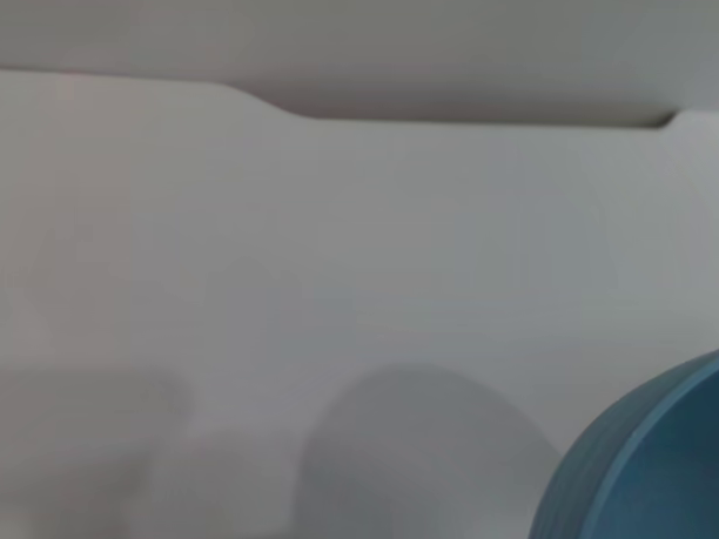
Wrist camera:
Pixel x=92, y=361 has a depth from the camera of 0.290m.
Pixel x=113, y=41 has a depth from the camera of 0.369m.
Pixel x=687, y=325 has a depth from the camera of 0.437m.
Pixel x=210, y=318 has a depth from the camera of 0.319m.
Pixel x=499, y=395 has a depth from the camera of 0.355m.
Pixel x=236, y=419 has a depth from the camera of 0.298m.
